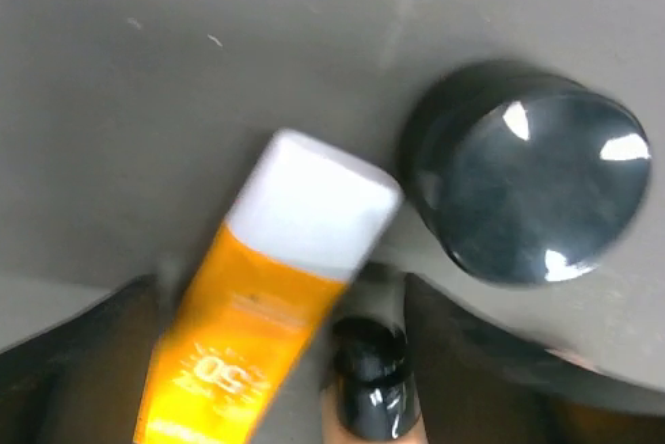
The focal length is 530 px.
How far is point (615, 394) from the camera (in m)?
0.067
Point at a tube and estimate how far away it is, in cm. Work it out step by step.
Pixel: (242, 356)
Endpoints: (197, 271), (311, 339)
Size in the image = √((311 - 197)² + (339 - 271)²) = 133 px
Real size ≈ 3.4 cm
Distance = focal length × real size / size in the image = 530 × 3.4 / 133 = 13.5 cm
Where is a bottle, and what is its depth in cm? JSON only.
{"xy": [376, 402], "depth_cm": 14.8}
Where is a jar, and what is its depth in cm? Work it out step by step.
Pixel: (532, 183)
Endpoints: (406, 122), (626, 228)
Size in the image = √((626 - 406)² + (228 - 122)²) = 244 px
Real size ≈ 5.3 cm
Distance = focal length × real size / size in the image = 530 × 5.3 / 244 = 11.5 cm
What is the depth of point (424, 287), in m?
0.131
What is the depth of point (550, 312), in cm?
16.0
